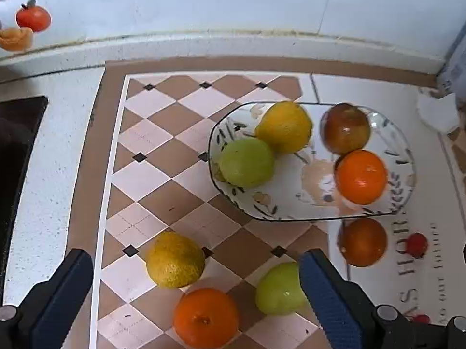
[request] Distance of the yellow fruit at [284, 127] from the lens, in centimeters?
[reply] 32 cm
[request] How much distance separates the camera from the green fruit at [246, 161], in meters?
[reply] 0.31 m
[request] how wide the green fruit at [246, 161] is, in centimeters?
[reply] 6 cm
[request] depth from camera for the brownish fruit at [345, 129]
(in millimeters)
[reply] 313 mm
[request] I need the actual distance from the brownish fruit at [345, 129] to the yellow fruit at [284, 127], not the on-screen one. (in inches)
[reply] 3 in
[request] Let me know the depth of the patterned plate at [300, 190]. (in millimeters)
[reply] 339 mm
